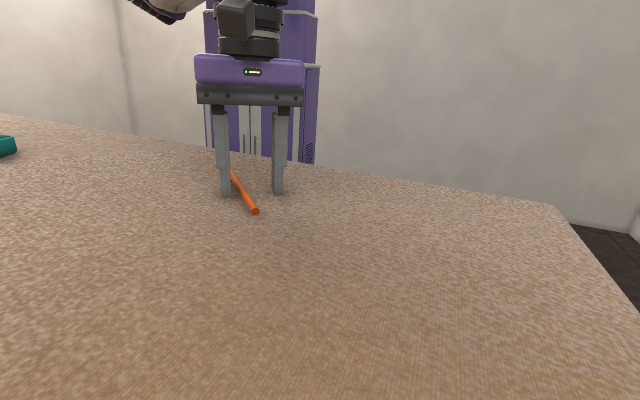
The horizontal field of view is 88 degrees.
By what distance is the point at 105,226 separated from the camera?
309 mm

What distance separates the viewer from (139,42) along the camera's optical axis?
10.538 ft

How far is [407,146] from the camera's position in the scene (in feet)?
8.685

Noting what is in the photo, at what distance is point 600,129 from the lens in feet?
7.136

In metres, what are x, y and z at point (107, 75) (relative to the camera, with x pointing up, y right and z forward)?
(1.212, -2.069, 3.207)

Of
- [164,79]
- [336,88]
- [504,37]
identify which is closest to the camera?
[504,37]

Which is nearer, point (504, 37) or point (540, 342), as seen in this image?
point (540, 342)

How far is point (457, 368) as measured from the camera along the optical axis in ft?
0.605

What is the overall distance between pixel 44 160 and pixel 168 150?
0.551 ft

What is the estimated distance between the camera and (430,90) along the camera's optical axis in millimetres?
2453

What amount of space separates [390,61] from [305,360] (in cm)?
262.0

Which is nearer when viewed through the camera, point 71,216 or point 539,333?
point 539,333

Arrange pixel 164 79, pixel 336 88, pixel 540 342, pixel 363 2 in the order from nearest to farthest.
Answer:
pixel 540 342
pixel 363 2
pixel 336 88
pixel 164 79

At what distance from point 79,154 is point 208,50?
1.049m

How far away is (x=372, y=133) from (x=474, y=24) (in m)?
1.008

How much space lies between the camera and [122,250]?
0.896 ft

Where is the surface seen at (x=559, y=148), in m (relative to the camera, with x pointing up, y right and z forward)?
(0.358, 1.665, 2.290)

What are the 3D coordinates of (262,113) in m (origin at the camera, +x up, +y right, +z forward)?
(0.366, -0.243, 1.392)

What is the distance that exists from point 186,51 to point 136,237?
3.291 meters

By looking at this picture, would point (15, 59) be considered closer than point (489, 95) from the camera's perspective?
No

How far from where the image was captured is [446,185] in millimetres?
2642

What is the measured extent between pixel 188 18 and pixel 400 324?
344.6 centimetres

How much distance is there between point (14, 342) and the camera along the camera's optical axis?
18.2 centimetres
